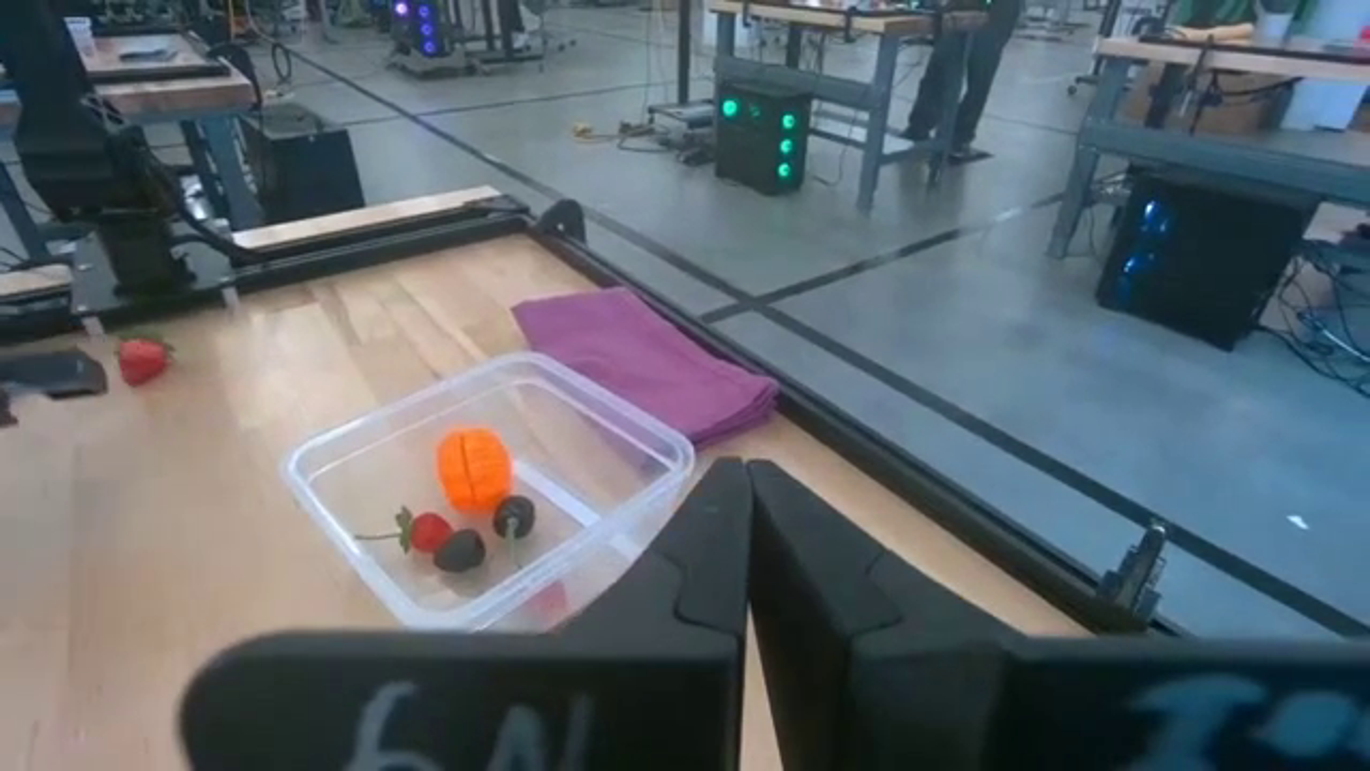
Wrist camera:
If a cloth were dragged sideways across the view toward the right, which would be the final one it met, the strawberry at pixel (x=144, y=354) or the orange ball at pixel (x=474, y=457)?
The orange ball
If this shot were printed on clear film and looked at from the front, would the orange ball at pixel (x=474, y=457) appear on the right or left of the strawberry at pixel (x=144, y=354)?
Right
